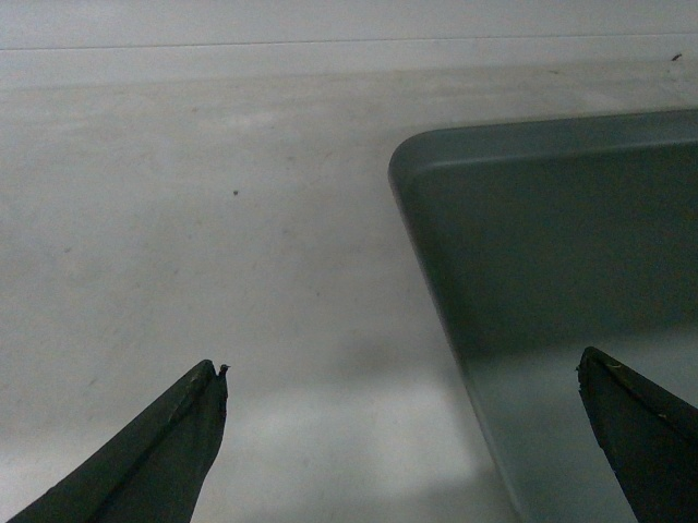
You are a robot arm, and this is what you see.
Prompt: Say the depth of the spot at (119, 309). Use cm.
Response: About 16.4 centimetres

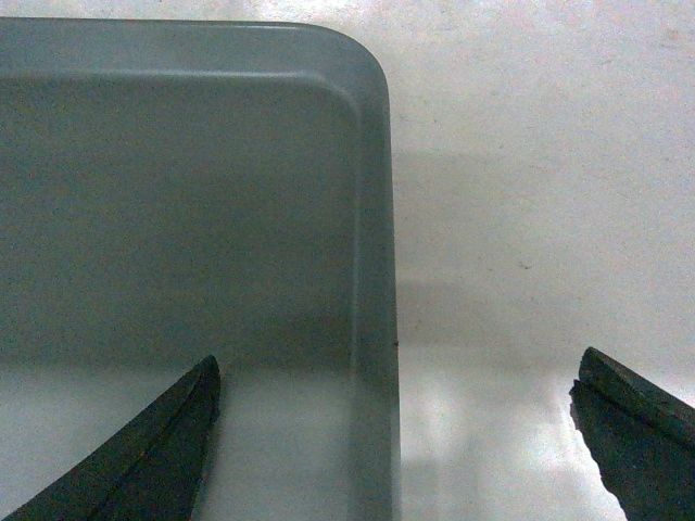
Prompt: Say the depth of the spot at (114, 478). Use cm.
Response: About 6.5 centimetres

